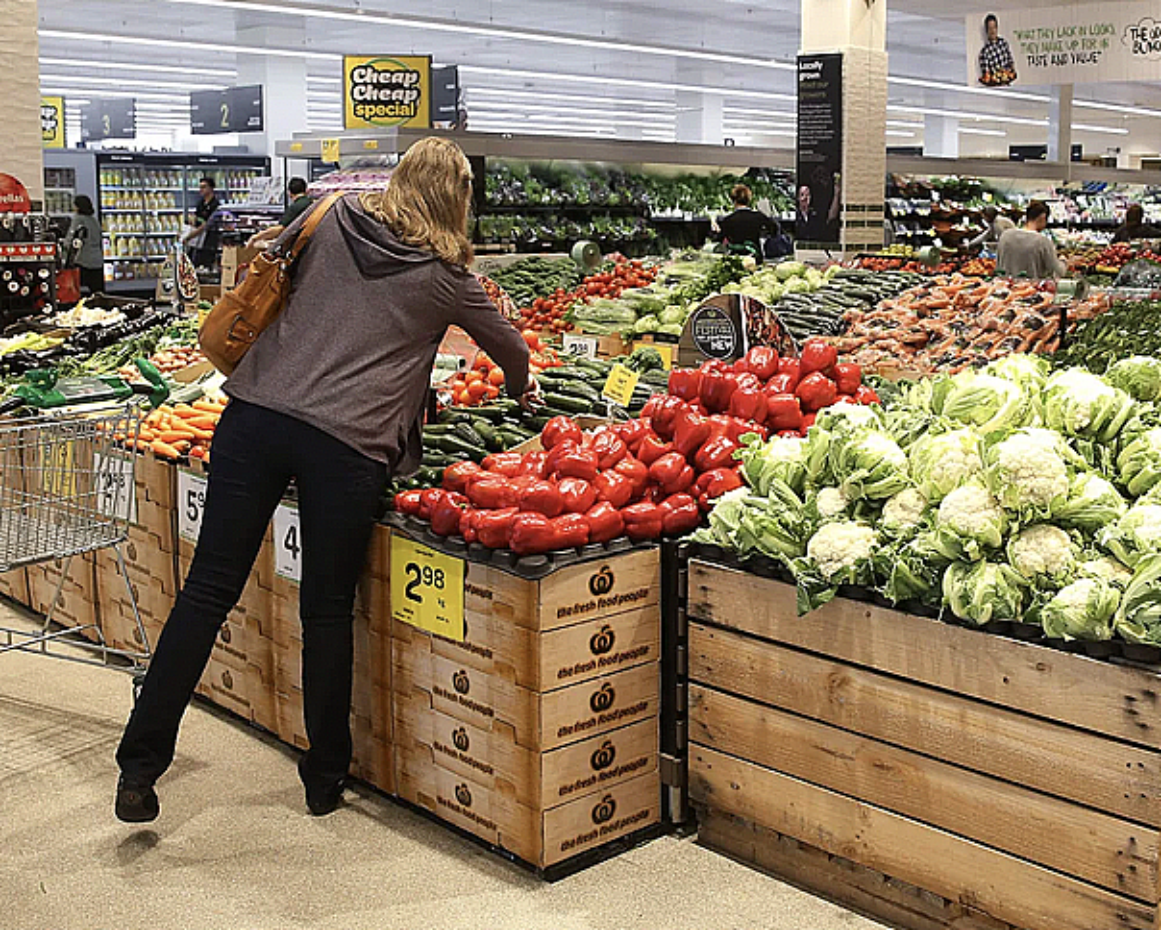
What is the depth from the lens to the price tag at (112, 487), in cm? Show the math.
Opposite edges: (118, 455), (121, 521)
Physical size across the view ~ 20.0 cm
Size in pixels = sqrt((121 - 118)**2 + (521 - 455)**2) = 66 px
Focal length ~ 1420 px
Distance from the camera = focal length * physical size / size in pixels = 1420 * 20.0 / 66 = 430.3 cm
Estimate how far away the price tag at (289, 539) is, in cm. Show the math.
Opposite edges: (285, 504), (288, 579)
Physical size across the view ~ 21.2 cm
Size in pixels = sqrt((288 - 285)**2 + (579 - 504)**2) = 75 px
Distance from the camera = focal length * physical size / size in pixels = 1420 * 21.2 / 75 = 401.4 cm
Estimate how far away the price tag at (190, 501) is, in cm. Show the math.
Opposite edges: (191, 472), (191, 542)
Physical size across the view ~ 22.1 cm
Size in pixels = 542 - 472 = 70 px
Distance from the camera = focal length * physical size / size in pixels = 1420 * 22.1 / 70 = 448.3 cm
